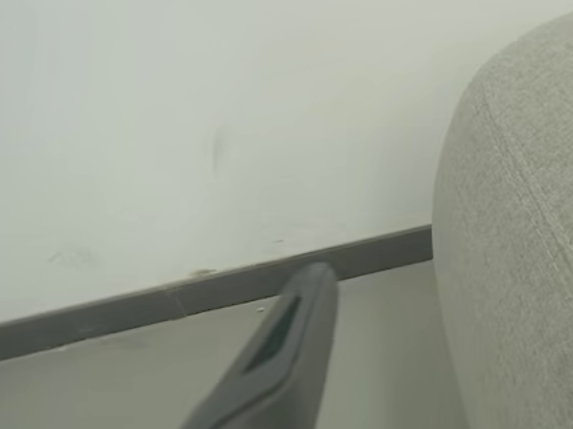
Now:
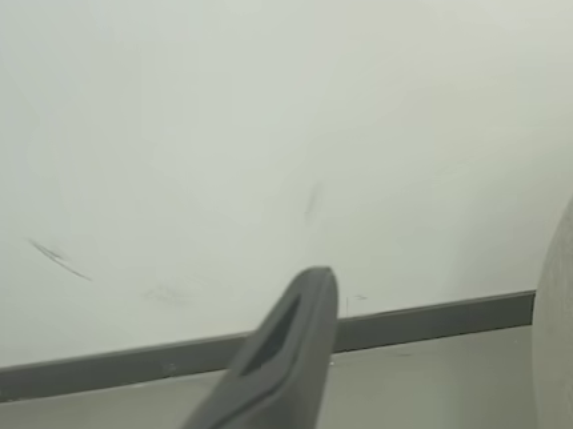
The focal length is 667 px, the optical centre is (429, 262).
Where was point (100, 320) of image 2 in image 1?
[5, 287]
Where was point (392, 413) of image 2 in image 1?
hidden
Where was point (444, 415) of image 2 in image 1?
[366, 349]
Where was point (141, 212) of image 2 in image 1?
[33, 169]
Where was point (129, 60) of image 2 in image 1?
out of view
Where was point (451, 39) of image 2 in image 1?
out of view
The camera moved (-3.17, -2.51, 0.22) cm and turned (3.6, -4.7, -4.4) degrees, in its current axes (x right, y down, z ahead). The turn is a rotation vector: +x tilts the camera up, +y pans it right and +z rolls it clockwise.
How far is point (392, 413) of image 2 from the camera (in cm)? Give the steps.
Same point in image 1: hidden, so can't triangulate
Depth by eye ≈ 66.9 cm
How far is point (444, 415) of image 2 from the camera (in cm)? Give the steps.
Same point in image 1: (366, 349)
Lens distortion: small
Without the rotation = (366, 349) rotated by (-3.6, 4.7, 4.4) degrees = (412, 388)
Parallax in x = 412 - 444 = -32 px
Pixels from centre = 412 - 429 = -17 px
Depth = (focal length * move right - pixels from centre * move ahead) / parallax = (667 * (-3.17) - (-17) * 0.22) / (-32) = (-2114.39 - (-3.74)) / (-32) = -2110.65 / (-32) = 66.0 cm
